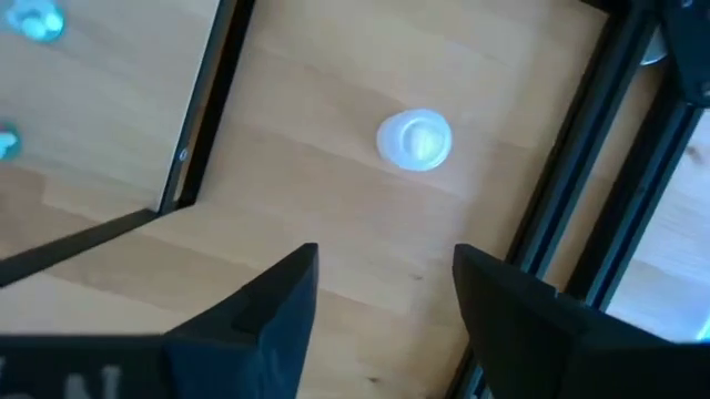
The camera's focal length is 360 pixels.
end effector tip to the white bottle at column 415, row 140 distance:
9.3 centimetres
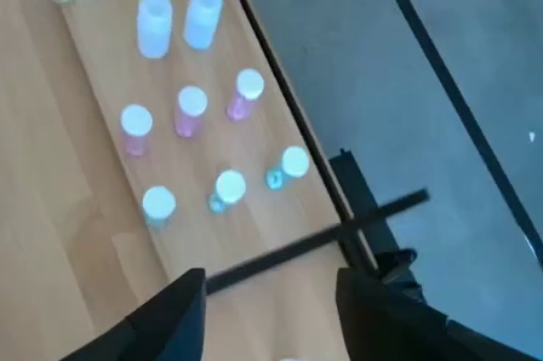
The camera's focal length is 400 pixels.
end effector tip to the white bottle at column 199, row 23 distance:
35.9 centimetres
